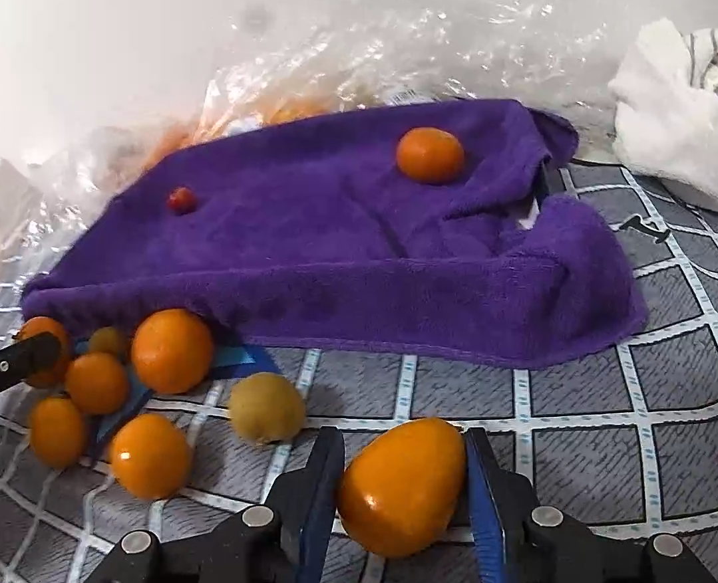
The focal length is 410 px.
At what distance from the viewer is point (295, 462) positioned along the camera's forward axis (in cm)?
13.5

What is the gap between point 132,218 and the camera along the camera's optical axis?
30.7cm

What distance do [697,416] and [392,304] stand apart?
120 mm

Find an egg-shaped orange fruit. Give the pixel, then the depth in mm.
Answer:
[402, 488], 92 mm

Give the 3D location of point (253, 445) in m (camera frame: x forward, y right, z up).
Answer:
(0.144, -0.041, -0.057)

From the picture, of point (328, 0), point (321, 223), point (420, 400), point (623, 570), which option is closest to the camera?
point (623, 570)

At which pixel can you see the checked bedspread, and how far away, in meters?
[694, 415], 0.101 meters

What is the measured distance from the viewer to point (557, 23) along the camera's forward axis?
0.29 metres

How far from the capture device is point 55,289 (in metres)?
0.21

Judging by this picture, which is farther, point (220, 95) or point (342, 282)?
point (220, 95)

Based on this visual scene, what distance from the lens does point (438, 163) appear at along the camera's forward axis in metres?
0.24

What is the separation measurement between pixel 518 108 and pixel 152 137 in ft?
1.32

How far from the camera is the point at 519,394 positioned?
0.435ft

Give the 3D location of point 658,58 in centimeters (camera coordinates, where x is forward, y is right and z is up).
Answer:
(19.2, 19.7, 17.1)

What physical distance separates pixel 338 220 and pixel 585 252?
5.79 inches

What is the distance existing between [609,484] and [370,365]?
9.9cm

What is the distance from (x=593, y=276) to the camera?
0.13 metres

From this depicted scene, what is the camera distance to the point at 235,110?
0.42m

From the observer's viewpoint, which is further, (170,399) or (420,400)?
(170,399)
